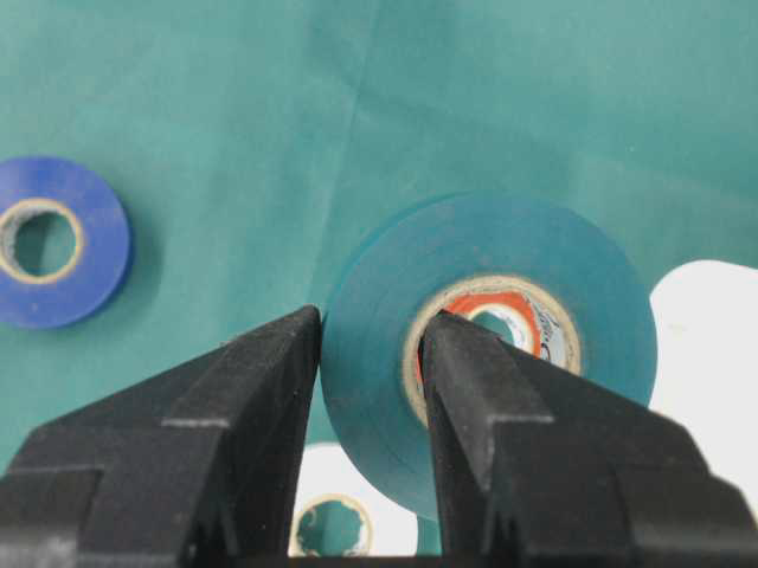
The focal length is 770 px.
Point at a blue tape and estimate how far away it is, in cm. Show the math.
Position in the image: (38, 186)
Endpoints: (65, 160), (65, 324)
Span in pixels = 324 - 160 = 164 px
True span ≈ 6.8 cm
Depth = focal length * true span / span in pixels = 770 * 6.8 / 164 = 31.9 cm
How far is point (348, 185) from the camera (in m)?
0.350
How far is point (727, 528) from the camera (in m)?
0.074
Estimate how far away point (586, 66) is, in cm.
36.8
